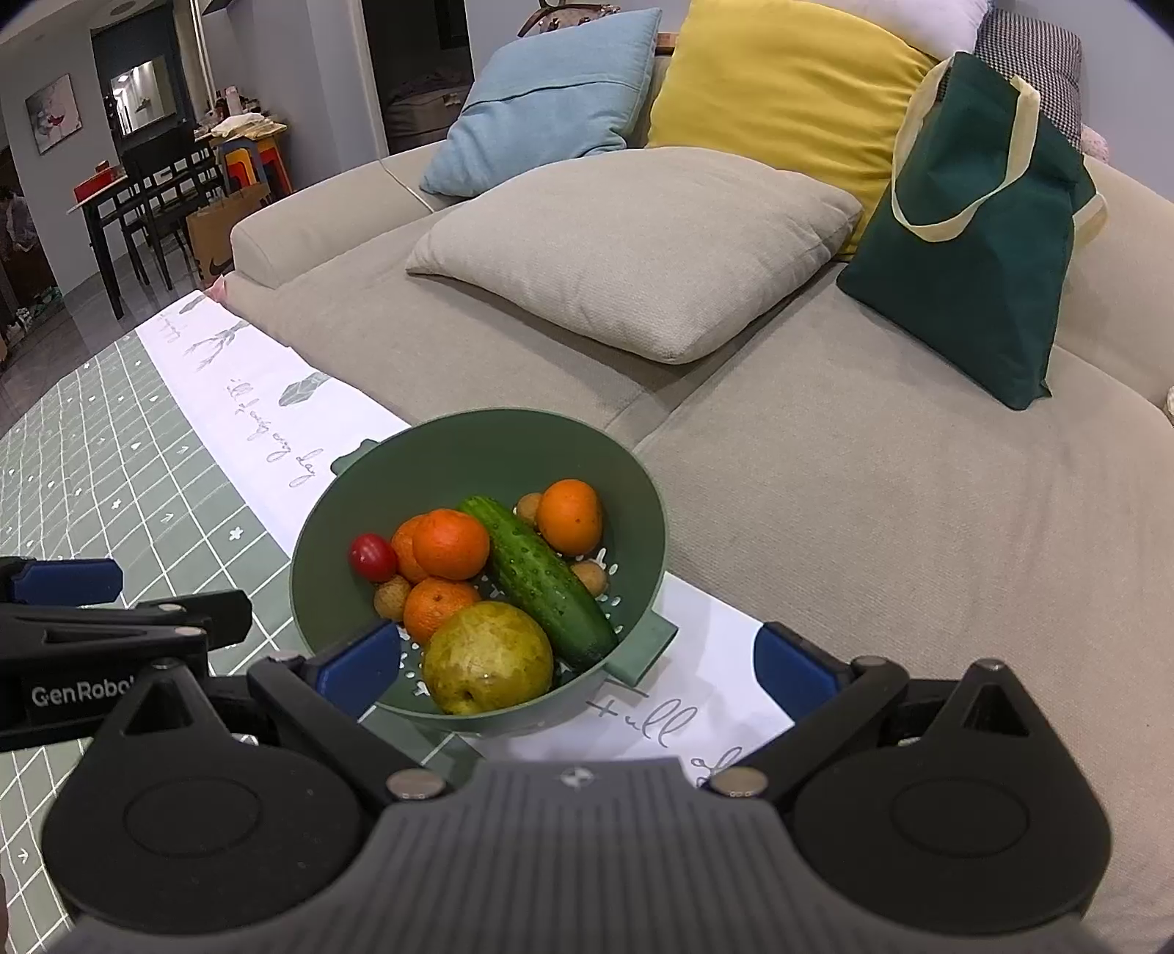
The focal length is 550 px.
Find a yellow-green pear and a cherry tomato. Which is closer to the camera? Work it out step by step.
Yellow-green pear: pixel (489, 657), depth ≈ 23.1 cm
Cherry tomato: pixel (373, 556), depth ≈ 29.7 cm
Depths: 23.1 < 29.7
Closer to the camera: yellow-green pear
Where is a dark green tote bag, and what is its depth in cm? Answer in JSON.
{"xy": [976, 243], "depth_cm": 33.4}
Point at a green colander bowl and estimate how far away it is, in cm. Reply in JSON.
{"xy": [485, 441], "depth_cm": 33.3}
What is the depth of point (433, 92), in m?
2.69
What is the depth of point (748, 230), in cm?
47.6
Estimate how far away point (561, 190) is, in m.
0.57
